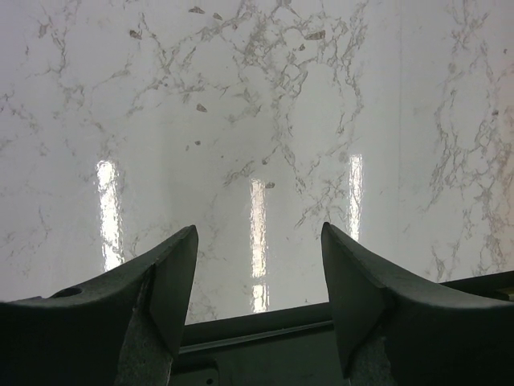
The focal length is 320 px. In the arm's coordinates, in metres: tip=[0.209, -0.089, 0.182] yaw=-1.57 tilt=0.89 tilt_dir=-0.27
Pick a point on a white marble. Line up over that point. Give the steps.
White marble: at (255, 122)
Going straight down, the gripper lands at: (206, 207)
Error right in the image ~ 0.051 m
Error up in the image ~ 0.086 m
Image right, in the arm's axes = (cos(yaw), sin(yaw)) = (cos(-1.57), sin(-1.57)) = (0.001, -1.000)
Image up, in the arm's axes = (-sin(yaw), cos(yaw)) = (1.000, 0.001)
Move = error right * image right + error up * image up = 0.051 * (0.001, -1.000) + 0.086 * (1.000, 0.001) = (0.086, -0.051) m
Goal = tip + move = (0.209, -0.089) + (0.086, -0.051) = (0.295, -0.140) m
Distance to move = sqrt(0.086**2 + (-0.051)**2) = 0.100 m
Lined up already (within 0.02 m)? 0.100 >= 0.02, so no
